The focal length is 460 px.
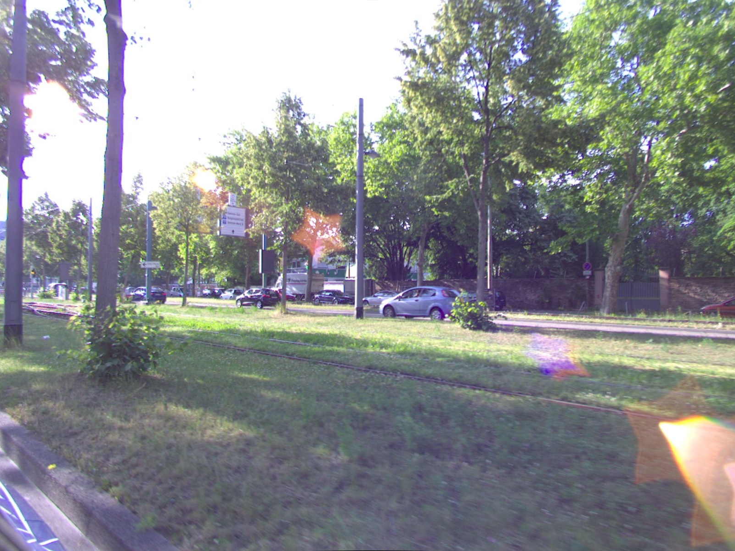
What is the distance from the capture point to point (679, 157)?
1502 cm

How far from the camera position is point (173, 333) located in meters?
13.2

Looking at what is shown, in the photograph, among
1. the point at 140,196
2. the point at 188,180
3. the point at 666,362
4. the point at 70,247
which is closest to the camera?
the point at 666,362

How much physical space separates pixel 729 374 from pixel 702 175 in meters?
23.0

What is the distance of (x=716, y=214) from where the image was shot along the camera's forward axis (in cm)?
4607

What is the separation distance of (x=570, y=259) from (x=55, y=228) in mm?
46009

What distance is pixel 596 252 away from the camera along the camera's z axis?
43787 millimetres

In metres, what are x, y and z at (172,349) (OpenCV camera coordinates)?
(-4.30, 1.58, 10.18)

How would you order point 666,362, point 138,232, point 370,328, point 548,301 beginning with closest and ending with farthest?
point 666,362
point 370,328
point 138,232
point 548,301

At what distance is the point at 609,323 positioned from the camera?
19468mm

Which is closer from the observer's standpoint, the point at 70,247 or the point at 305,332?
the point at 305,332

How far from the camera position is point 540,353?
9.38 meters

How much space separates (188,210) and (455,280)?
26.5 m

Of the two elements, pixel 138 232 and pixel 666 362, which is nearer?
pixel 666 362

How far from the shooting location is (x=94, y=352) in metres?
9.40

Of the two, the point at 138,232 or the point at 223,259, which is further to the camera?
the point at 223,259

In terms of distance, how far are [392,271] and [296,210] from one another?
32.7 m

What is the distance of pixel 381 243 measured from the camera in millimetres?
54794

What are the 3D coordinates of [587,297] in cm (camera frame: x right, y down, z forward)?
(1680, 166, 3475)

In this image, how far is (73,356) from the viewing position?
8.89 m

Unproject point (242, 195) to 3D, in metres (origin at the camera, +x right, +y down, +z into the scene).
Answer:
(-10.87, -6.76, 40.12)

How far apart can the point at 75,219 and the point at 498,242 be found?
1495 inches

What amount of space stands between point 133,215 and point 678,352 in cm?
3643
